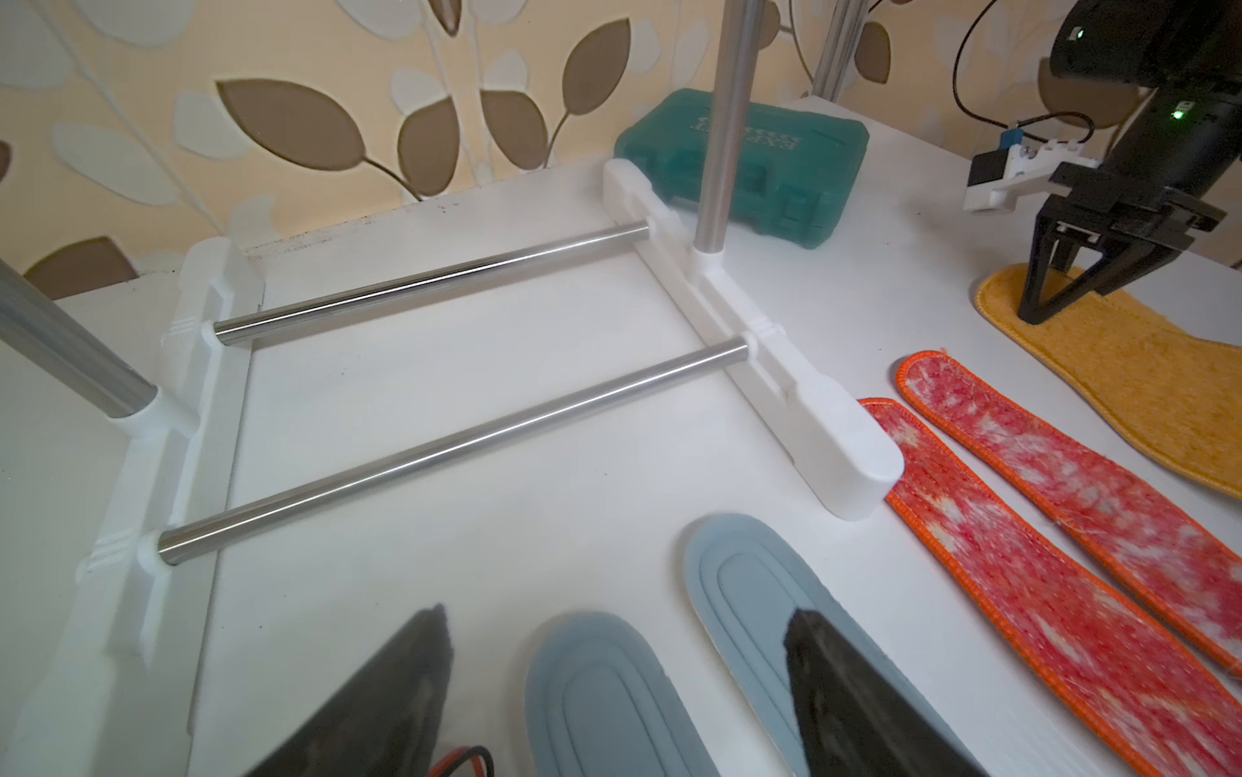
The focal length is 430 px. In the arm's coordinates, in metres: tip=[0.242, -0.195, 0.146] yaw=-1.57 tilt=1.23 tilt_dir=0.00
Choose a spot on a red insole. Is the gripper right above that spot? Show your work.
Red insole: at (1110, 662)
Where the gripper would land: (616, 729)
Gap right in the picture ≈ 0.239 m
Gap up in the picture ≈ 0.024 m
Picture right, in the arm's axes = (cos(yaw), sin(yaw)) = (cos(-1.57), sin(-1.57)) = (0.001, -1.000)
Picture up, in the arm's axes = (-sin(yaw), cos(yaw)) = (1.000, 0.001)
Move = gap right * picture right + gap up * picture up = 0.239 * (0.001, -1.000) + 0.024 * (1.000, 0.001) = (0.024, -0.239) m
Target = tip + move = (0.242, -0.195) + (0.024, -0.239) = (0.266, -0.434) m
Distance to move = sqrt(0.024^2 + (-0.239)^2) = 0.240 m
Lined up (within 0.02 m)? 0.240 >= 0.02, so no
